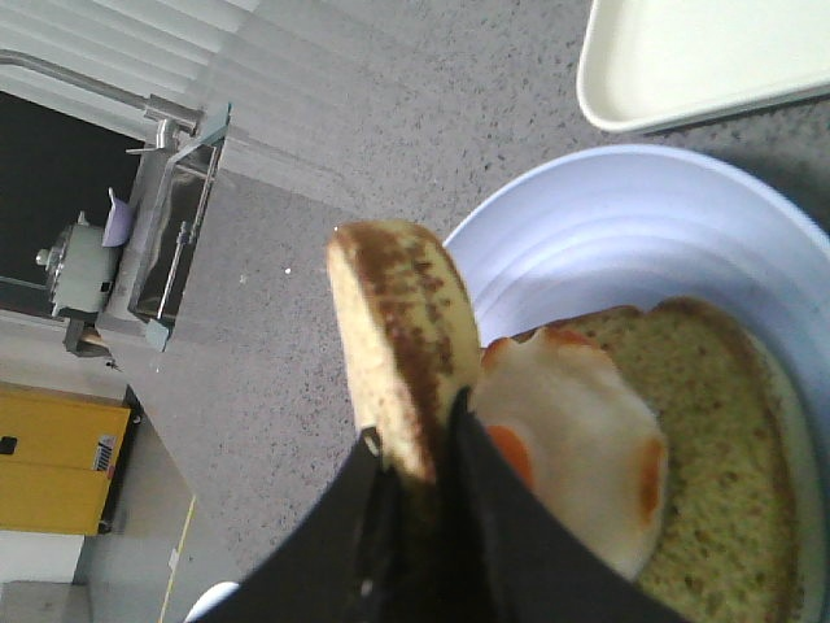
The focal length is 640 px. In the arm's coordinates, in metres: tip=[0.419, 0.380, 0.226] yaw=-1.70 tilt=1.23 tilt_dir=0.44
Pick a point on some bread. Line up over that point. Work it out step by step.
Bread: pixel (721, 565)
Going straight down, the gripper lands at: (699, 521)
Gap right in the picture ≈ 0.001 m
Gap up in the picture ≈ -0.010 m
Picture right, in the arm's axes = (cos(yaw), sin(yaw)) = (cos(-1.70), sin(-1.70)) = (-0.129, -0.992)
Picture up, in the arm's axes = (-sin(yaw), cos(yaw)) = (0.992, -0.129)
Move = gap right × picture right + gap up × picture up = 0.001 × (-0.129, -0.992) + (-0.010) × (0.992, -0.129) = (-0.010, 0.000) m
Goal = tip + move = (0.419, 0.380) + (-0.010, 0.000) = (0.409, 0.380) m
Distance to move = √((-0.010)² + 0.000²) = 0.010 m
Lined up already (within 0.02 m)? 0.010 < 0.02, so yes
